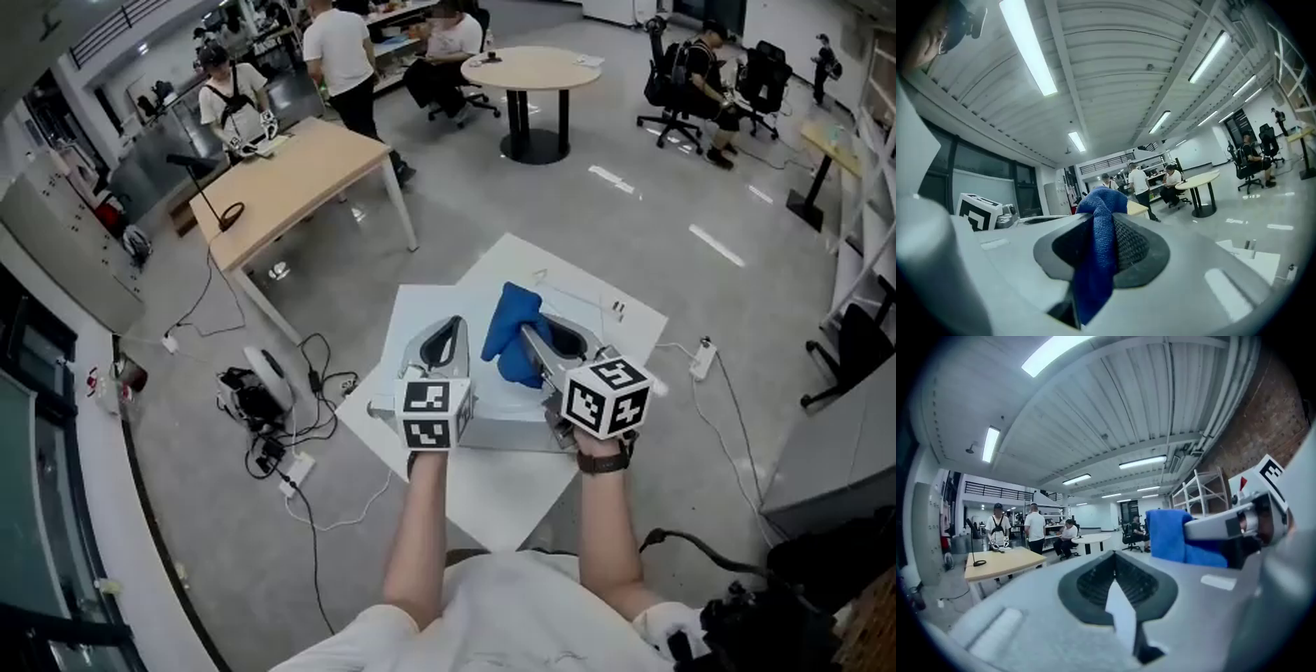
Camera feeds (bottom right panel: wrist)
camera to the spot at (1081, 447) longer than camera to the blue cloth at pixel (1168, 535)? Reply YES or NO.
YES
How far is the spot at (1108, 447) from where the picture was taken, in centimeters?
213.0 centimeters or so.
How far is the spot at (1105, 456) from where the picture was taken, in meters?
Roughly 2.330 meters.
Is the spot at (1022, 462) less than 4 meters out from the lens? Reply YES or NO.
YES
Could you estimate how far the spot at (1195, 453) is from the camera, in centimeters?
Depth: 175.6 centimeters.
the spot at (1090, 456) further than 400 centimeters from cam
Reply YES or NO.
NO
